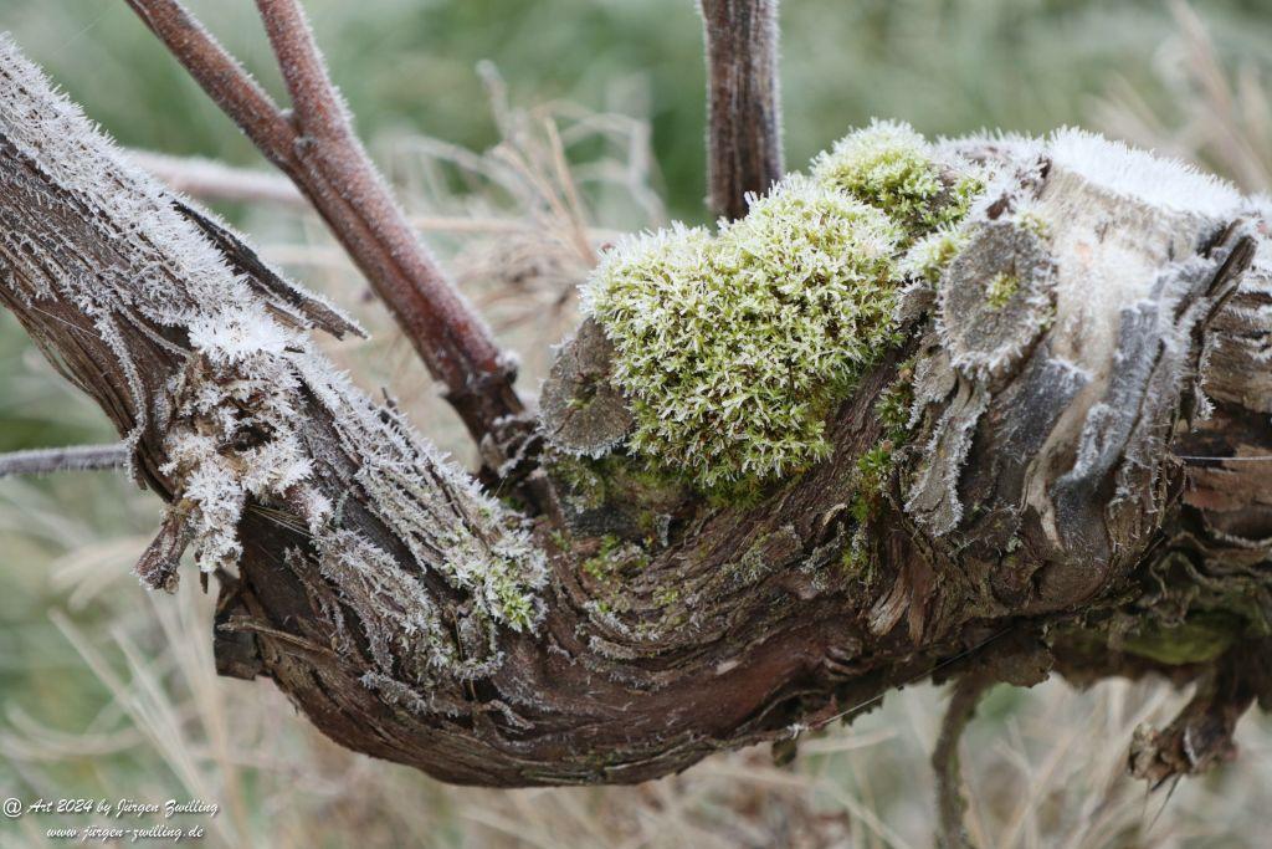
Please tell me the depth of the green moss clump @ 772,310 as seen from the camera. ~24.5 centimeters
